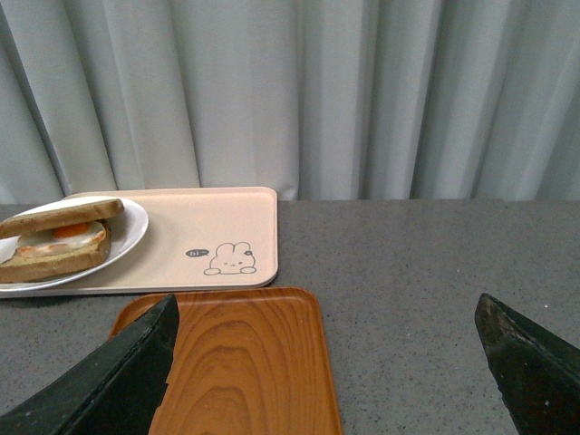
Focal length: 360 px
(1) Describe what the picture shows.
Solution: A gripper's dark fingers reach over a grey table that holds a brown board and a pale tray with a plated egg sandwich at its left, with a pale curtain behind.
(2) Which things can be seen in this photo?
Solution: A sandwich on a white plate, a pale tray with a bunny drawing, a brown wood-grain board, a grey tabletop, a pale curtain and two dark gripper fingers.
(3) Roughly how far is pixel (240, 370) from the plate at (136, 230) in the actual scene? I need it in centimetres.
Solution: About 28.8 centimeters
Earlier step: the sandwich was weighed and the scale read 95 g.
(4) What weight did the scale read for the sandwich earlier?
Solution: 95 g
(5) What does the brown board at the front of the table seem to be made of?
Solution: Wood, or something wood-grained
